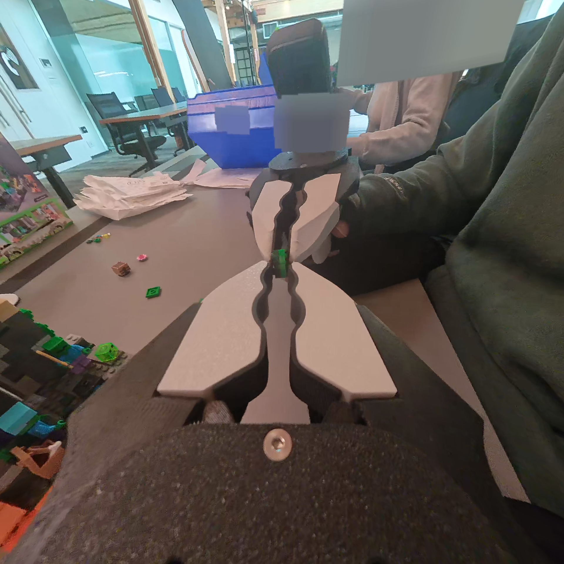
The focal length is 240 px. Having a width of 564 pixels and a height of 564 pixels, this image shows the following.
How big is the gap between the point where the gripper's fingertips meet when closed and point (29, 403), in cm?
25.3

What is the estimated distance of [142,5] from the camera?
12.252 ft

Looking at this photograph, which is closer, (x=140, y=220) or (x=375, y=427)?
(x=375, y=427)

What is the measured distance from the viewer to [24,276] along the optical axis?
1.248 ft

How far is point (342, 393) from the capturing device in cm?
6.3

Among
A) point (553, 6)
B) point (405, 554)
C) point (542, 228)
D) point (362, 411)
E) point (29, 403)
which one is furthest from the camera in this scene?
point (553, 6)

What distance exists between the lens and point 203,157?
3.211 ft

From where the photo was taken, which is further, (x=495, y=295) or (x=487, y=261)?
(x=487, y=261)

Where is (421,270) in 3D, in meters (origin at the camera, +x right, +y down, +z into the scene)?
(0.166, -0.013, 0.283)

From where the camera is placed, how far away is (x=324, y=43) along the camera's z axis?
0.163m

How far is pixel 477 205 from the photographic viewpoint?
316mm

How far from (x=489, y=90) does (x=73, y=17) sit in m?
6.739

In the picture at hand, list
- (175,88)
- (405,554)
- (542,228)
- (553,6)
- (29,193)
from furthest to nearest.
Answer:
1. (175,88)
2. (553,6)
3. (29,193)
4. (542,228)
5. (405,554)

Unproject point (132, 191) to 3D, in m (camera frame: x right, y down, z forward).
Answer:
(-0.350, -0.212, 0.553)

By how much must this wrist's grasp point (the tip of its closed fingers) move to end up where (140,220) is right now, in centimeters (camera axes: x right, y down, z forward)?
(-30.4, -12.3, 36.6)

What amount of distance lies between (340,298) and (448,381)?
161 millimetres

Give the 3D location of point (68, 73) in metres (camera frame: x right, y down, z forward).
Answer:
(-4.031, -3.931, 4.463)

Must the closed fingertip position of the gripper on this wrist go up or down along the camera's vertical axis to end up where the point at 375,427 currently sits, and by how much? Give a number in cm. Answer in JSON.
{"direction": "down", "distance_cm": 4.4}

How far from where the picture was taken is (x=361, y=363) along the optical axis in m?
0.071

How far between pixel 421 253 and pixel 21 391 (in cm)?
42.5

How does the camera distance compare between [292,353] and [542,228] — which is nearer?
[292,353]

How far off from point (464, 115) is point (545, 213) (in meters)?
1.013

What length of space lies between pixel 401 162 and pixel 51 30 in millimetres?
6837

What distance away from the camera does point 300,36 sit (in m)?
0.160

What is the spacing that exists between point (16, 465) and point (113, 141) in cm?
400.0

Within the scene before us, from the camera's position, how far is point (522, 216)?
18.4cm

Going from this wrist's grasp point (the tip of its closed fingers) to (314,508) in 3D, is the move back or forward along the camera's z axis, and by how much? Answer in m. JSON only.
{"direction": "back", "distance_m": 0.103}
